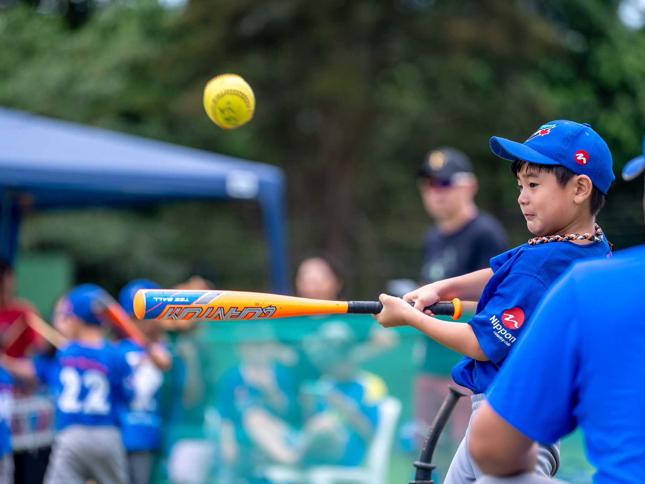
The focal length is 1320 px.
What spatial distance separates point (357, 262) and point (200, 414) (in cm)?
2538

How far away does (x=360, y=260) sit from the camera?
3587 centimetres

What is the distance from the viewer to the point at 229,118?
6721 mm

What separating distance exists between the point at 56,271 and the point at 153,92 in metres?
6.28

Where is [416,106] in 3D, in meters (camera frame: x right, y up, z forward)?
(2.54, 3.65, 35.36)

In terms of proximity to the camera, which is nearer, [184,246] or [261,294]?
[261,294]

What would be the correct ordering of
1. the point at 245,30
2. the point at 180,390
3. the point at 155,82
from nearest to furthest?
1. the point at 180,390
2. the point at 245,30
3. the point at 155,82

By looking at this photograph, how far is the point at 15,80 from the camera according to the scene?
85.2ft

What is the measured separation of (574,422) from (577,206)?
1.27m

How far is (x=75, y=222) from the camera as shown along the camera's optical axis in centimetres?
3503

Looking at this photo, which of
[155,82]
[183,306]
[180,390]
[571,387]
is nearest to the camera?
[571,387]

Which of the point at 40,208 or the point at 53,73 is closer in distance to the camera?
the point at 40,208

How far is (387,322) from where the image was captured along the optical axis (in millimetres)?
4296

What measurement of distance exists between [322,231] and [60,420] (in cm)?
2333

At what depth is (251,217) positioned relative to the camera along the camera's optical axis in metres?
39.9

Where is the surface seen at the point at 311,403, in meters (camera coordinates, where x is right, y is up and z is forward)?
(-0.08, -1.19, 9.69)

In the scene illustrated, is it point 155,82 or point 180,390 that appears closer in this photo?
point 180,390

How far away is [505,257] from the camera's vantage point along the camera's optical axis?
4.24 meters

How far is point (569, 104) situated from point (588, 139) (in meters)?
27.3

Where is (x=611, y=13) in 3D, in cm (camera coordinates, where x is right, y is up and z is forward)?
(721, 571, 3281)

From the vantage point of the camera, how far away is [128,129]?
37586 millimetres

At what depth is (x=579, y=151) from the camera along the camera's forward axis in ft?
13.0

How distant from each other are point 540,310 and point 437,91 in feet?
101
